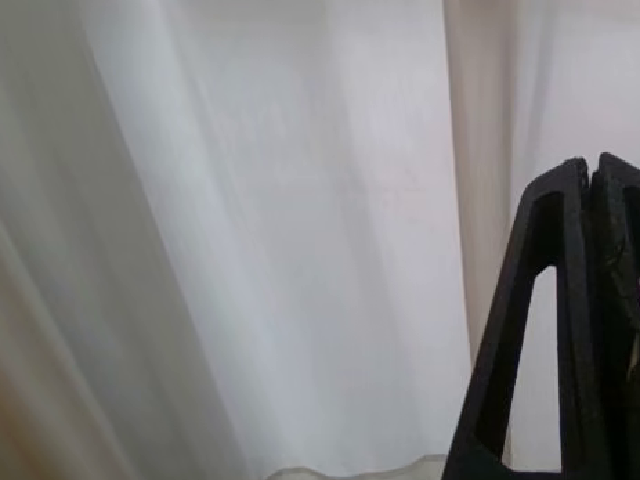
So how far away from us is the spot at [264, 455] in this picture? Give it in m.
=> Along the camera's viewing axis, the spot at [264, 455] is 1.051 m out.
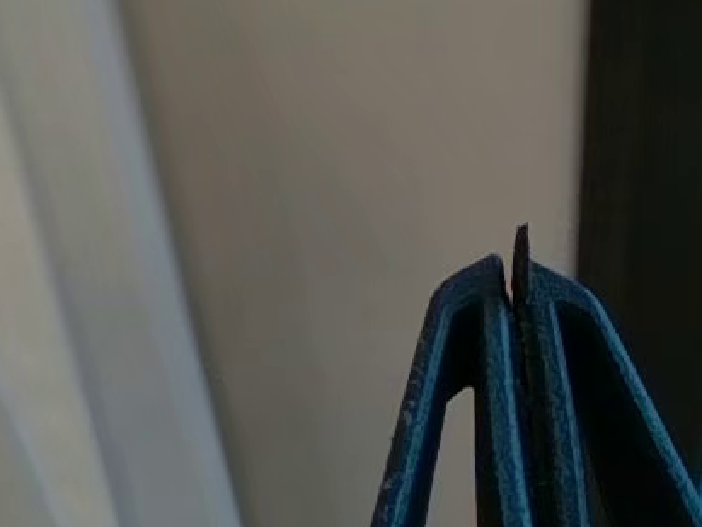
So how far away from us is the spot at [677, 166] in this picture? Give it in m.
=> Along the camera's viewing axis, the spot at [677, 166] is 0.591 m out.
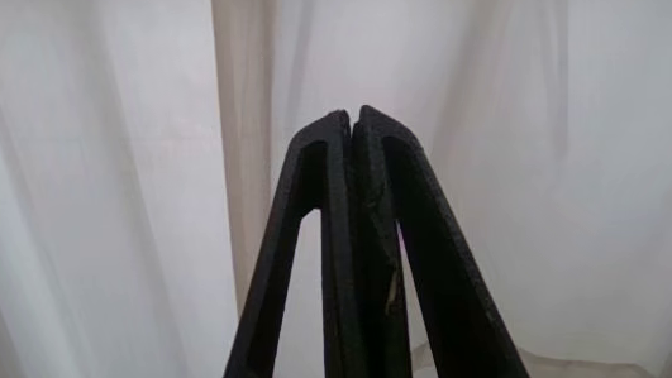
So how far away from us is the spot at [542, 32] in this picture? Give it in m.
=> Along the camera's viewing axis, the spot at [542, 32] is 0.696 m out.
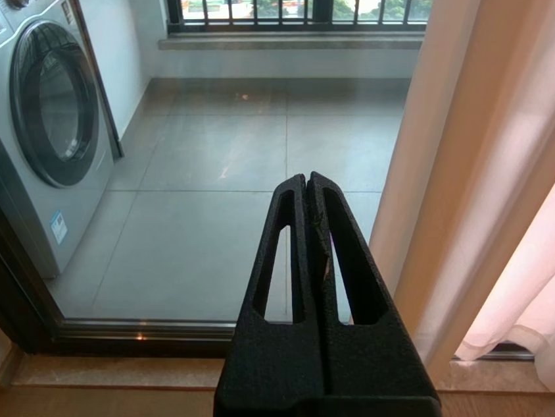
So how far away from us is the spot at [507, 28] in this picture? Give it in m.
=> Along the camera's viewing axis, the spot at [507, 28] is 0.407 m out.
